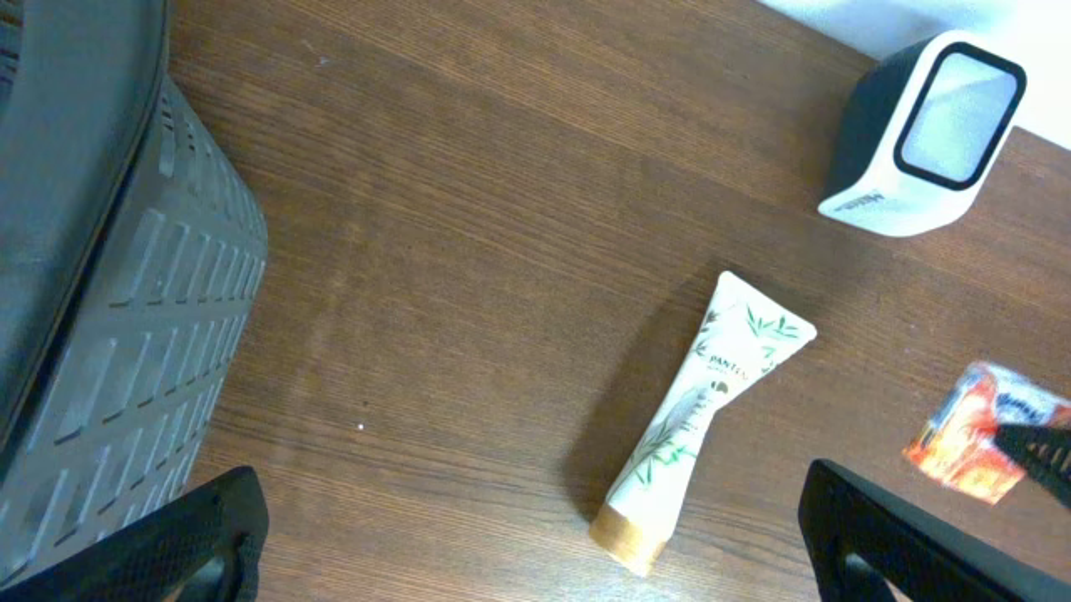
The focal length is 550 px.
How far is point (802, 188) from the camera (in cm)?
43.0
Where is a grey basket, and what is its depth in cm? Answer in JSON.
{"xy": [106, 443], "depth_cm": 16.5}
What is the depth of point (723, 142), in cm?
41.7
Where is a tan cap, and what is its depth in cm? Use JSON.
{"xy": [633, 549], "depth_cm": 35.1}
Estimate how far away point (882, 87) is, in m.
0.385
